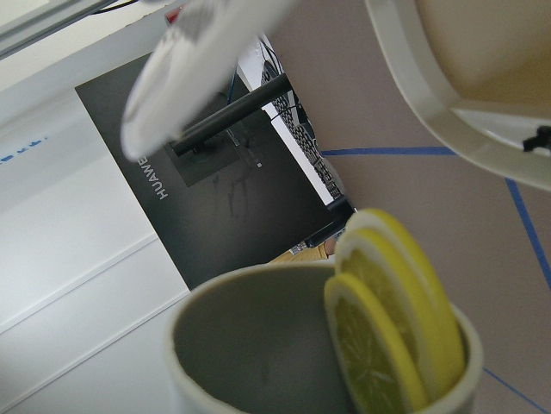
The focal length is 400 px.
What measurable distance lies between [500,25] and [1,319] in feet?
9.516

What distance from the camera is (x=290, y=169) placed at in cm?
82.2

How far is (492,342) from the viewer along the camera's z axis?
0.557m

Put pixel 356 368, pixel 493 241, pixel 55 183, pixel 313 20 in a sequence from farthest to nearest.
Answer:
pixel 55 183
pixel 313 20
pixel 493 241
pixel 356 368

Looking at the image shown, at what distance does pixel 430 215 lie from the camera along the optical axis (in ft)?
1.679

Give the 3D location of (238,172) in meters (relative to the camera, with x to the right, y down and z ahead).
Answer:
(-0.078, -0.068, 0.806)

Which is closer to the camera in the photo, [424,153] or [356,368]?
[356,368]

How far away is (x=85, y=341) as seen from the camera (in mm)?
2467

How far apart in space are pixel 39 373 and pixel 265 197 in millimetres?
2395

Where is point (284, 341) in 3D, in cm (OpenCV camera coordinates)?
(0.3, 5.2, 15.1)

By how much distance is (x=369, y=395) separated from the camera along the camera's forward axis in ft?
0.409

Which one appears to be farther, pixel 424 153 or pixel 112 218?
pixel 112 218

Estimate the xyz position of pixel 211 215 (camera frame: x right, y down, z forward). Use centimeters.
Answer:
(-12.8, 1.9, 78.1)

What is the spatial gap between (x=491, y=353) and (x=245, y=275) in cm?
57.4

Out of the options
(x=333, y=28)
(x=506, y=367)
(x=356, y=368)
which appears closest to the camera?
(x=356, y=368)

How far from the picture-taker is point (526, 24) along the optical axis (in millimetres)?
149

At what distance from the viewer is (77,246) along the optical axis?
2.434 metres

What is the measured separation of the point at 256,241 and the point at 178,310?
25.90 inches

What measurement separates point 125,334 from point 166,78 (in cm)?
265.9

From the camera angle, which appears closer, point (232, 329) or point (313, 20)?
point (232, 329)

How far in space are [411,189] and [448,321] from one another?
0.444m

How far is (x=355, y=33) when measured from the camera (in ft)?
1.428

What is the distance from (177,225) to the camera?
30.42 inches
